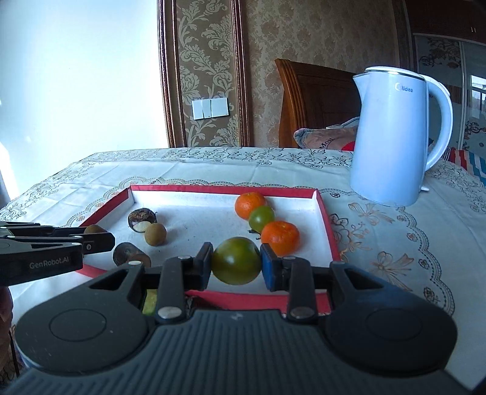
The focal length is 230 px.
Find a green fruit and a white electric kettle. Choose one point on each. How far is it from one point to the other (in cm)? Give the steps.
Green fruit: pixel (237, 262), depth ≈ 12.1 cm
White electric kettle: pixel (390, 158), depth ≈ 30.8 cm
Gap in the image plane ≈ 27.3 cm
Depth gap = 30.8 − 12.1 = 18.7 cm
Total distance = √(gap in the image plane² + depth gap²) = √(27.3² + 18.7²) = 33.1 cm
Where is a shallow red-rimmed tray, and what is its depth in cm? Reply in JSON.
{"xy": [196, 214], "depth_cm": 33.7}
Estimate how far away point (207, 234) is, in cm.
29.3
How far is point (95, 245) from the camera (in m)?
0.177
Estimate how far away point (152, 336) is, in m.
0.045
